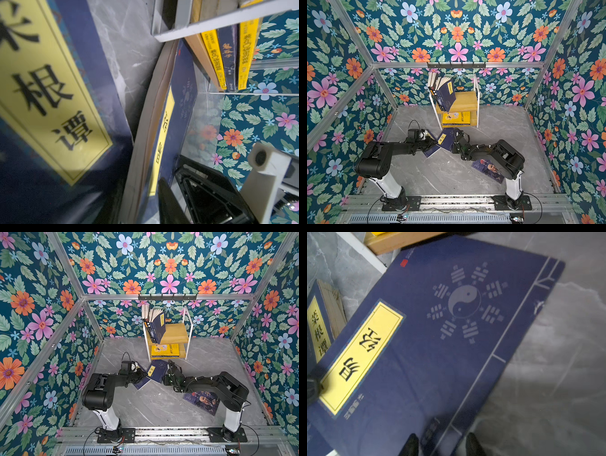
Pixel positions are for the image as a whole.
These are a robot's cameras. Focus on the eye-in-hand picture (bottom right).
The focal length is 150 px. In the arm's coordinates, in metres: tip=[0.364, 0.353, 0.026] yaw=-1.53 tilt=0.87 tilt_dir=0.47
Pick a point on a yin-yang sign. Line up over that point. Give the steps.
Yin-yang sign: pixel (471, 307)
Where the gripper would land: (439, 440)
Error right in the picture: about 0.025 m
Error up in the picture: about 0.082 m
Picture right, in the arm's axes = (cos(yaw), sin(yaw)) = (cos(-1.53), sin(-1.53)) = (0.041, -0.999)
Picture up, in the arm's axes = (-sin(yaw), cos(yaw)) = (0.999, 0.041)
Move = error right * picture right + error up * picture up = 0.025 * (0.041, -0.999) + 0.082 * (0.999, 0.041) = (0.083, -0.022) m
New position = tip + move = (0.364, 0.353) + (0.083, -0.022) = (0.447, 0.331) m
Length of the move = sqrt(0.083^2 + (-0.022)^2) = 0.086 m
Lined up already (within 0.02 m)? 0.086 >= 0.02, so no
